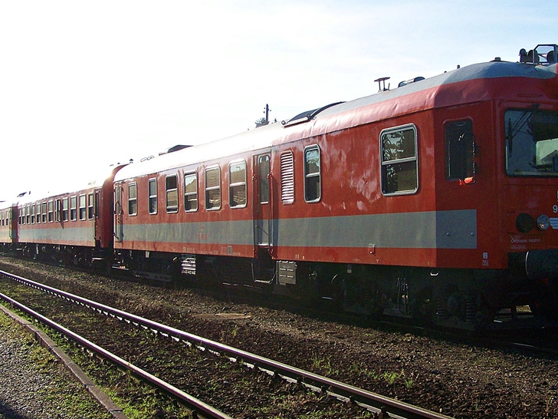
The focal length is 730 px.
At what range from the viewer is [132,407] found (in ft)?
23.3

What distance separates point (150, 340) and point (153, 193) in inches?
340

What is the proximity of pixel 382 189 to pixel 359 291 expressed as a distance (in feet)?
6.34

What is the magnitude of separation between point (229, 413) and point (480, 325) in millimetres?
3597

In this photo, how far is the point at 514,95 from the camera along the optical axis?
8.50m

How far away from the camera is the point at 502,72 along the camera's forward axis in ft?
28.2

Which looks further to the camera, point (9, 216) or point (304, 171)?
point (9, 216)

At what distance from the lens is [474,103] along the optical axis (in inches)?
336

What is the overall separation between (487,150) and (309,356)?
3.23 meters

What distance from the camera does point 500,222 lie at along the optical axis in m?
8.27

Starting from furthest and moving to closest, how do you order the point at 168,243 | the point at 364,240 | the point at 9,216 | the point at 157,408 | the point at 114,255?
1. the point at 9,216
2. the point at 114,255
3. the point at 168,243
4. the point at 364,240
5. the point at 157,408

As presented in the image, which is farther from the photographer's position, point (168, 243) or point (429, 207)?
point (168, 243)

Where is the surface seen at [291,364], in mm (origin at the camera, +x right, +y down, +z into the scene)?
(147, 1746, 8359)

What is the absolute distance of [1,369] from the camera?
9.15 meters

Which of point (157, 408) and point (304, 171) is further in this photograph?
point (304, 171)

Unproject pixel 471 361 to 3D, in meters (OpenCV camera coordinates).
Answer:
(2.15, 1.69, 8.11)

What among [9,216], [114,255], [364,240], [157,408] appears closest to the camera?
[157,408]

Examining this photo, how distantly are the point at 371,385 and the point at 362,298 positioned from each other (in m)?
3.89

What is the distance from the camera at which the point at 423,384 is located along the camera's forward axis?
708 cm

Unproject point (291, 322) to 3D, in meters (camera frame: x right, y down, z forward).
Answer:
(0.21, 1.80, 11.73)

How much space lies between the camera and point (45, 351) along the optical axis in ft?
33.3

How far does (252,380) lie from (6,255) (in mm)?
42133

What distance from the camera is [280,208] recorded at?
12.6 m
